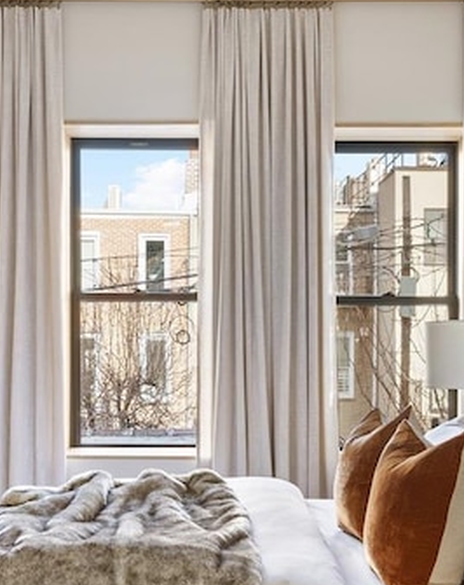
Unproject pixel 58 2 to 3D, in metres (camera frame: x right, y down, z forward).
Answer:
(-0.79, -1.29, 5.20)

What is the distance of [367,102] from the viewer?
5.28 m

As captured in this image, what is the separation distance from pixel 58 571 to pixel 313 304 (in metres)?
3.03

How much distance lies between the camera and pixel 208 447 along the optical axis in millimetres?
5056

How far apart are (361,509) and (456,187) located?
270 cm

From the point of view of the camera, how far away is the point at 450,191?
5529 millimetres

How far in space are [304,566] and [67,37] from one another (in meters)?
3.47

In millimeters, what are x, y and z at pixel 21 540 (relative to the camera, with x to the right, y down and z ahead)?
(-450, 529, 2331)

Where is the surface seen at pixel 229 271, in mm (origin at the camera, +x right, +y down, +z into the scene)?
(-13, -90, 5111)

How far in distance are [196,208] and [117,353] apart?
0.80 m

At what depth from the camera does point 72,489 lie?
10.3 feet

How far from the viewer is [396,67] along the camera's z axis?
5.29 m

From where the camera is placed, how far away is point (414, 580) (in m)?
2.42

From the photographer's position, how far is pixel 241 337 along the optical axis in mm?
5076

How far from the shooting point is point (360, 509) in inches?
125

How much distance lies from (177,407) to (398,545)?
3.01m

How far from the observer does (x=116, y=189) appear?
18.2 ft

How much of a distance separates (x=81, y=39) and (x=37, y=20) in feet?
0.69
